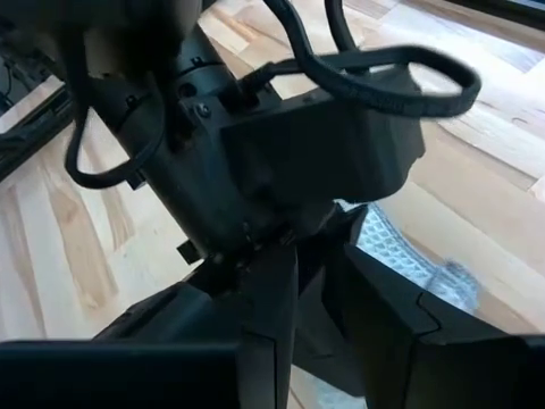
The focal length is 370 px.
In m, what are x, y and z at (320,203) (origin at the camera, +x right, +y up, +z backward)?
(0.019, 0.000, -0.142)

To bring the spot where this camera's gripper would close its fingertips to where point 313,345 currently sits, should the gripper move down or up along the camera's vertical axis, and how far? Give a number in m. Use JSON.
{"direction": "down", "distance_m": 0.040}

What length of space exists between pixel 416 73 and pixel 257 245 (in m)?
0.29

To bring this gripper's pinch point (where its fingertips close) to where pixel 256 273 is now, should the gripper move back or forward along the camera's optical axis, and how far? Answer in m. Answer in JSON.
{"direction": "back", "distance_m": 0.023}

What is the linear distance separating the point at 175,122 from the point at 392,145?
0.08m

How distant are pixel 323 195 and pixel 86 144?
0.48 m

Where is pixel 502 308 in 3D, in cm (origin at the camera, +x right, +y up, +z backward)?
(14.7, -6.6, -22.9)

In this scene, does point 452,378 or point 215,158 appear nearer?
point 452,378

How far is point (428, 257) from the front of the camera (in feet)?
0.86

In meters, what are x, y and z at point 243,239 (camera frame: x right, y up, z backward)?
(-0.011, -0.013, -0.141)

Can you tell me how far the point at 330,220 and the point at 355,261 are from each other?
0.07 meters

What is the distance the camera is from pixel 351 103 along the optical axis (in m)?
0.11

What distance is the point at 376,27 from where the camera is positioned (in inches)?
15.83

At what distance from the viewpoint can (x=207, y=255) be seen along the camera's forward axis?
0.15 metres

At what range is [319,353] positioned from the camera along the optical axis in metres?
0.15

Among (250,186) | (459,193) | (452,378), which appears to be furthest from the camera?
(459,193)

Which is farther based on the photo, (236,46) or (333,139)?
(236,46)

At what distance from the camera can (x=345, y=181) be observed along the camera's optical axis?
0.12m

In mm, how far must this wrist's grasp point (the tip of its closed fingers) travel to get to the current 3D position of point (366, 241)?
171

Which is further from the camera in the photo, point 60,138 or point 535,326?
point 60,138

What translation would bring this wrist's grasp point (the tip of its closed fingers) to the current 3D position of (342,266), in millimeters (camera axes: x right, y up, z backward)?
(4, 1, 6)

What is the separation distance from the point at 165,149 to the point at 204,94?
25 millimetres

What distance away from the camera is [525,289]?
229mm

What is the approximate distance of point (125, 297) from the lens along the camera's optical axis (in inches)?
14.08

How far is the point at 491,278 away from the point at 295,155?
7.53 inches

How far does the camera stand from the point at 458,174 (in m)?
0.28

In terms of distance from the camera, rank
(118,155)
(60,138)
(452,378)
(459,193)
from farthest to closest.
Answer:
(60,138) > (118,155) > (459,193) > (452,378)
